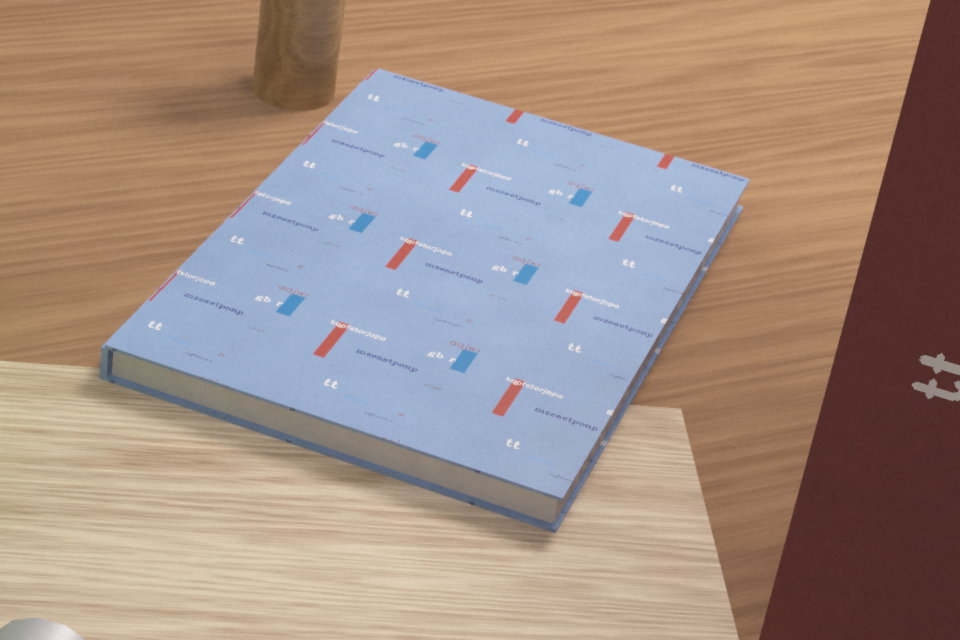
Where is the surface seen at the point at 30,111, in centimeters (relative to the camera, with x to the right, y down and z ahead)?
(-13.8, -6.4, 72.0)

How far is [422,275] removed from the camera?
65.0 cm

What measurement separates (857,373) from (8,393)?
235 millimetres

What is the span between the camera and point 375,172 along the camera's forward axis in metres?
0.695

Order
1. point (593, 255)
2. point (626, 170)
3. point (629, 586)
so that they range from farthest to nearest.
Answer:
point (626, 170), point (593, 255), point (629, 586)

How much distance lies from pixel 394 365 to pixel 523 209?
0.314 ft

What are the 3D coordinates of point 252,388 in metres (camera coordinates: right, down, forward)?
(-0.058, 0.017, 0.594)

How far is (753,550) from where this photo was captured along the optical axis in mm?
586

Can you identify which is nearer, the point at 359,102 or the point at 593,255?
the point at 593,255

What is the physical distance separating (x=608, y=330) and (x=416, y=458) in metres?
0.081

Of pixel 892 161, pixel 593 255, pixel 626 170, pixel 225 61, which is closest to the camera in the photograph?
pixel 892 161

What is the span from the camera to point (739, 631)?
1.832ft

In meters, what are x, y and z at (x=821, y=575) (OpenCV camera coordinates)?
(0.072, 0.054, 0.494)

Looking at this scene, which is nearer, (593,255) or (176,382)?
(176,382)

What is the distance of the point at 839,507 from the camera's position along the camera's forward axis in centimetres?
48.4

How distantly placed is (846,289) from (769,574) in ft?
0.476

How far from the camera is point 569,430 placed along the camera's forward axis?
59.8 centimetres

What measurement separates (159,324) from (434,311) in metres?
0.075

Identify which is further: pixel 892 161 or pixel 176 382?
pixel 176 382

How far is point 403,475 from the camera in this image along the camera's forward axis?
58.9 centimetres

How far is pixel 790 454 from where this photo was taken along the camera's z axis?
623mm

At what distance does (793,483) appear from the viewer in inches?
24.09
